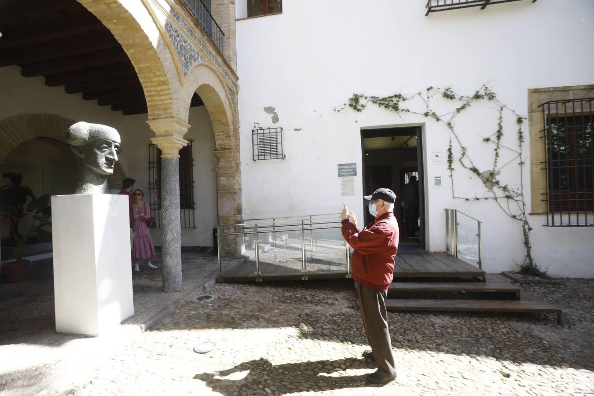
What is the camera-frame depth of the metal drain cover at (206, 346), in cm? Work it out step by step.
Edges: (192, 349), (215, 345)
Physical size parallel to the image plane ≈ 22.3 cm
Apparent size = √((215 - 192)² + (349 - 345)²) = 23 px
Focal length ≈ 300 px
Depth = focal length × physical size / apparent size = 300 × 22.3 / 23 = 290.9 cm
